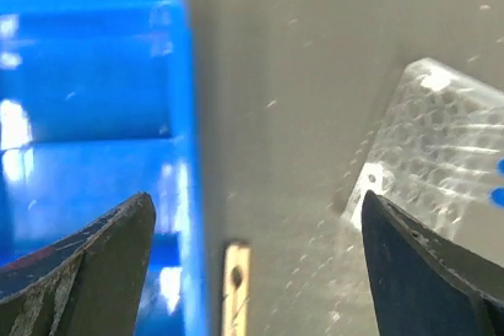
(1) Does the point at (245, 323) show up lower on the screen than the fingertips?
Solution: yes
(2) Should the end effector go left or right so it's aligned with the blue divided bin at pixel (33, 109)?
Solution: left
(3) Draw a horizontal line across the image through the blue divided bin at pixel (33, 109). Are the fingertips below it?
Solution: yes
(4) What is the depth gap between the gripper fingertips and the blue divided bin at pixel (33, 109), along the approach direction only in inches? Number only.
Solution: 6.7
